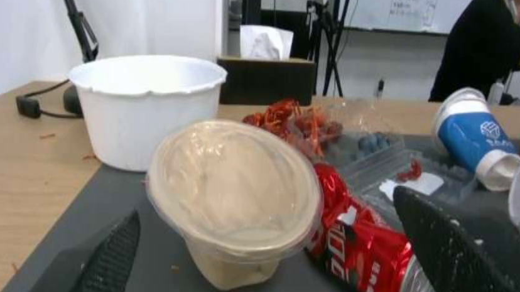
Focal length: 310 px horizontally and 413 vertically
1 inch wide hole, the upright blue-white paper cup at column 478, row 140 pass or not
no
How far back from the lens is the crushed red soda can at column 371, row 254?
It's roughly 23.6 centimetres from the lens.
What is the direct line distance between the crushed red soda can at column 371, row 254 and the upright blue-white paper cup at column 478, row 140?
Around 33.9 centimetres, point to point.
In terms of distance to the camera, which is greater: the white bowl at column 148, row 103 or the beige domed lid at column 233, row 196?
The white bowl lies farther out.
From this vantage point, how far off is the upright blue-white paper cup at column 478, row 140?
Looks like 44.6 centimetres.
